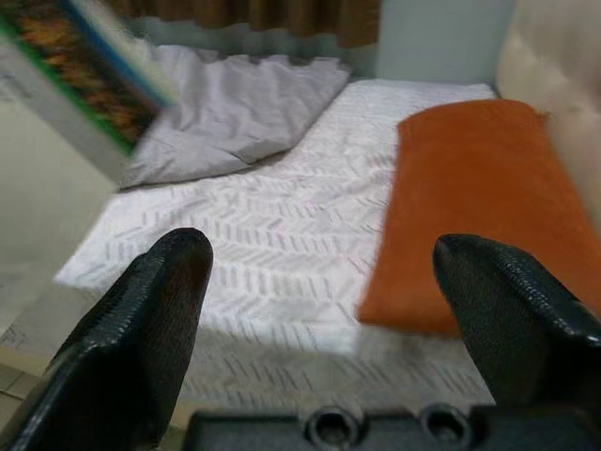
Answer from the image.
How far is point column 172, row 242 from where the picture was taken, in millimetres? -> ~86 millimetres.
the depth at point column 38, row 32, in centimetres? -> ~28.9 centimetres.
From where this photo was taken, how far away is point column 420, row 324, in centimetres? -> ~36.5 centimetres.
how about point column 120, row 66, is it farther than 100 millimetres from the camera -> Yes.
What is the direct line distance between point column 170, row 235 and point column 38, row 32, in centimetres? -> ~29.6 centimetres.
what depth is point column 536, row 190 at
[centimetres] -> ~42.1 centimetres.
